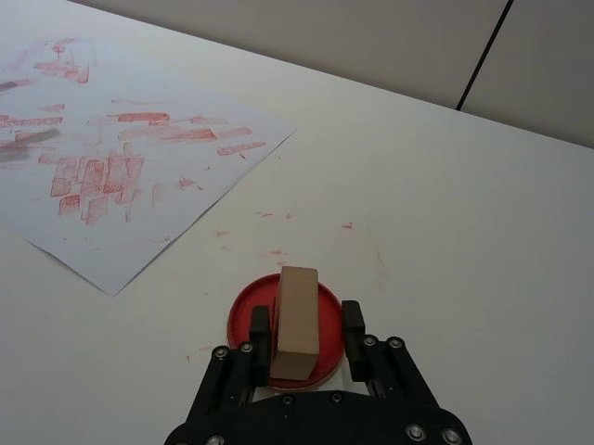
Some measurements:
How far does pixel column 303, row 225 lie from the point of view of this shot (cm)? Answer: 26
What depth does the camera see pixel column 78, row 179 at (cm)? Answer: 26
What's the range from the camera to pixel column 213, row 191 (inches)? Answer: 11
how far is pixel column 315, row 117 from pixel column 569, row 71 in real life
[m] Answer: 0.26
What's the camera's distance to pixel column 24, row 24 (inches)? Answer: 15
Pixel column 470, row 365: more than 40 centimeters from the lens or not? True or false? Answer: false
